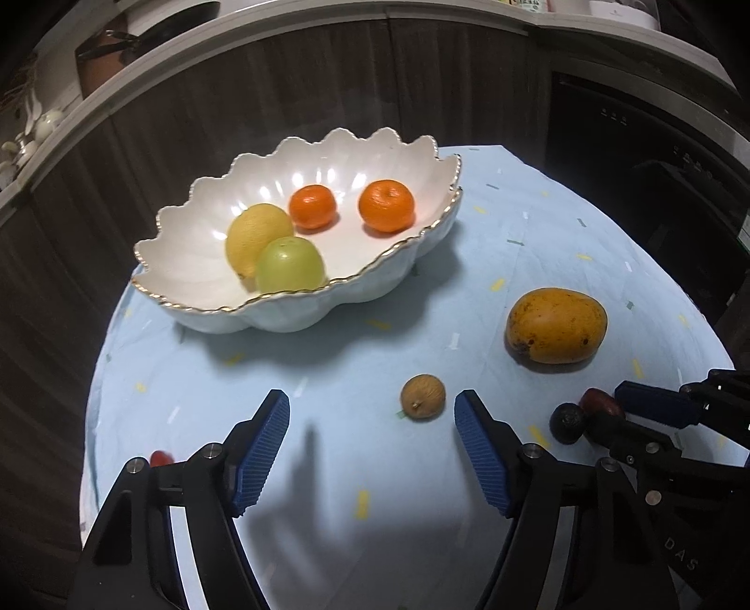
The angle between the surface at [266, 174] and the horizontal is 50°.
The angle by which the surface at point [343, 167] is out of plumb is 42°.
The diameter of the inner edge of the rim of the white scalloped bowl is 27.3 cm.
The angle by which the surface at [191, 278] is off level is 46°.
